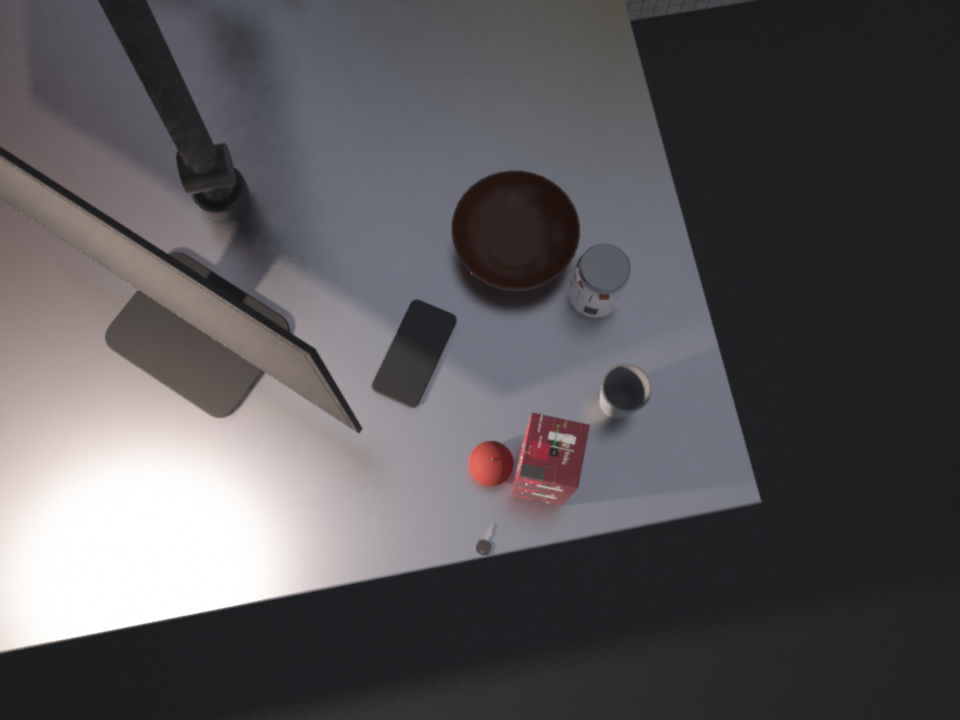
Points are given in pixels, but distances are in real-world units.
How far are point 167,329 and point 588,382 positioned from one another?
23.44 inches

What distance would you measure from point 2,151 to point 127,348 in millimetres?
465

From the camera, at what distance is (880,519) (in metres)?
1.929

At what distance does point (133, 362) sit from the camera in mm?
1245

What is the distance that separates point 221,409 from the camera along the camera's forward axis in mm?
1229

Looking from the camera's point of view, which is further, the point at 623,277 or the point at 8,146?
the point at 8,146

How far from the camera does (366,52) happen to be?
1.392m

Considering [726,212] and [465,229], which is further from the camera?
[726,212]

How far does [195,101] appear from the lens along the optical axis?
1365mm

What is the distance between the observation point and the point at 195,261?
1286 mm

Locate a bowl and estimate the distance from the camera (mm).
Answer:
(515, 230), 1311 mm

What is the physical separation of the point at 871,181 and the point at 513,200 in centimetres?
122.8

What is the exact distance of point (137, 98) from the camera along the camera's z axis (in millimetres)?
1365

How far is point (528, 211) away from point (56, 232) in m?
0.637

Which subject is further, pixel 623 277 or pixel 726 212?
pixel 726 212

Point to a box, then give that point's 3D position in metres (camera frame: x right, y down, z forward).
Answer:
(550, 459), at (0.081, 0.115, 1.035)

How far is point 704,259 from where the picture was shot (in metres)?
2.083

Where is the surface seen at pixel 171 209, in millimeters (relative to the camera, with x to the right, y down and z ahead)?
(-453, -221, 1317)

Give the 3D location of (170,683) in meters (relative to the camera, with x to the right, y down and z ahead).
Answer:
(-0.629, 0.658, 1.822)
